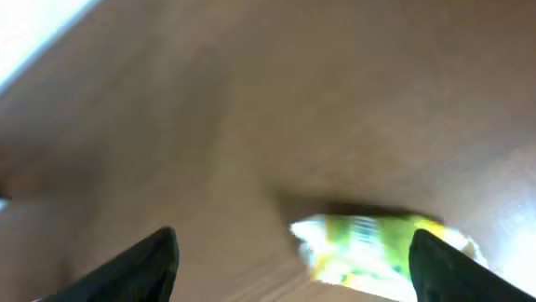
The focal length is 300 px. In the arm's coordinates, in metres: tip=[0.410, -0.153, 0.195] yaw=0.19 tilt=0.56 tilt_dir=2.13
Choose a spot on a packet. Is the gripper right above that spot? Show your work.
Packet: at (369, 248)
Going straight down, the gripper lands at: (339, 187)
Gap right in the image ≈ 0.027 m
Gap up in the image ≈ -0.050 m
Image right, in the arm's axes = (cos(yaw), sin(yaw)) = (cos(0.19), sin(0.19)) = (0.982, 0.189)
Image up, in the arm's axes = (-sin(yaw), cos(yaw)) = (-0.189, 0.982)
Move = gap right × image right + gap up × image up = 0.027 × (0.982, 0.189) + (-0.050) × (-0.189, 0.982) = (0.036, -0.044) m
New position = tip + move = (0.410, -0.153) + (0.036, -0.044) = (0.446, -0.197) m
Length of the move = √(0.036² + (-0.044)²) = 0.057 m
Lined up (within 0.02 m)? 0.057 ≥ 0.02, so no
